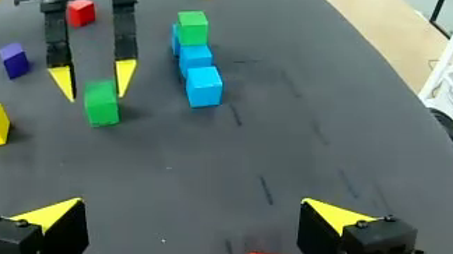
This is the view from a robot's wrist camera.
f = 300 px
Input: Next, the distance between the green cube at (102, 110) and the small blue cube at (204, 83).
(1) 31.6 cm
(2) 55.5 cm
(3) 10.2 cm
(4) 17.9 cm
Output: 3
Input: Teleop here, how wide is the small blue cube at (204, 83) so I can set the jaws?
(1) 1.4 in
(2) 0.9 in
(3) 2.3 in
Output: 1
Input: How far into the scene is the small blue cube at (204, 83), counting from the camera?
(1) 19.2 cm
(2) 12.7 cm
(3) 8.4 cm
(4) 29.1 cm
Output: 4
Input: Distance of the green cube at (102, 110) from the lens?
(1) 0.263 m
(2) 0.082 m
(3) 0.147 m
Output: 1
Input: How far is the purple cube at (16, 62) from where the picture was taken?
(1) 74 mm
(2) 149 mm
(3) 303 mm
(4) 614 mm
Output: 3
